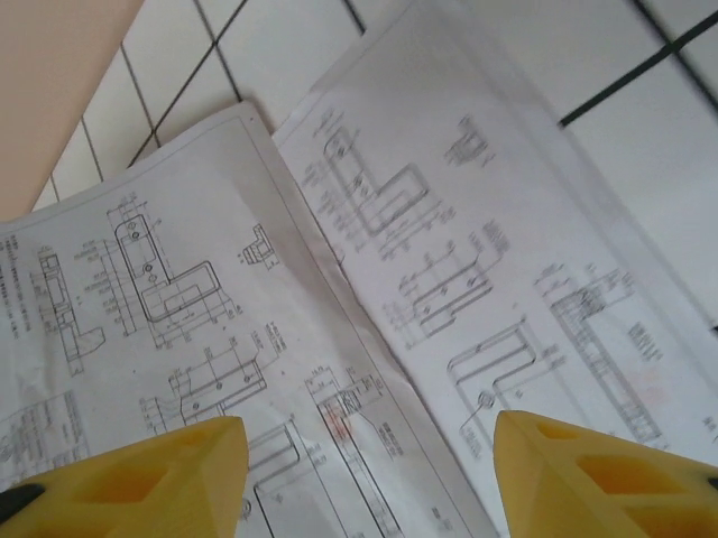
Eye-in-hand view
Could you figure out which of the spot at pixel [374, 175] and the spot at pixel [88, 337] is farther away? Measured from the camera, the farther of the spot at pixel [374, 175] and the spot at pixel [88, 337] is the spot at pixel [88, 337].
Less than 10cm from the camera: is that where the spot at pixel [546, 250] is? Nope
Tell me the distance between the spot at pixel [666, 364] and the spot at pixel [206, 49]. Taking depth into account, the spot at pixel [666, 364] and the spot at pixel [206, 49] are 34.4cm apart.
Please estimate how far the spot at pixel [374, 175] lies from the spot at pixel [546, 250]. In the real scene, the spot at pixel [374, 175] and the spot at pixel [546, 250] are separated by 10.0cm, point to point.
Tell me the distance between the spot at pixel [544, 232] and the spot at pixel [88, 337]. A string stretched from the spot at pixel [544, 232] to the spot at pixel [88, 337] would measure 27.7cm.
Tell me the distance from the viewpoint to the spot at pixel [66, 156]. The camera is separated from the spot at pixel [66, 156] by 47.5cm.
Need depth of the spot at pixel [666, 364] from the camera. The distance between the lens and the spot at pixel [666, 364] is 17.1cm.
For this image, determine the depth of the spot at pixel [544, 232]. The camera is separated from the spot at pixel [544, 232] by 19.4cm.
